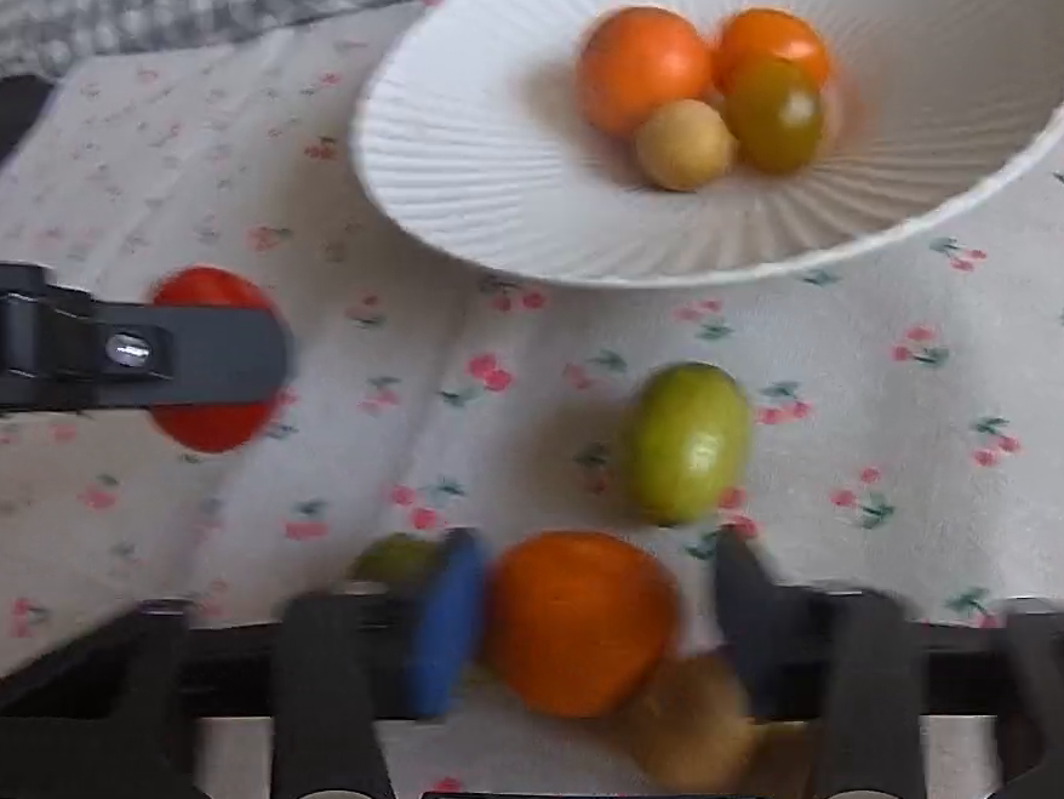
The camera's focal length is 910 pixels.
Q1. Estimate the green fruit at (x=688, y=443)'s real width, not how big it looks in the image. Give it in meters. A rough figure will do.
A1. 0.03 meters

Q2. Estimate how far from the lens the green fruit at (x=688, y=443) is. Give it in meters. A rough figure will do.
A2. 0.18 meters

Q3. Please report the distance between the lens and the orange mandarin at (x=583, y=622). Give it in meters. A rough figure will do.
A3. 0.13 meters

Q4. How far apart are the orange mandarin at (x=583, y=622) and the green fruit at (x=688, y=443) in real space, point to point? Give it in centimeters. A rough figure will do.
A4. 6 centimeters

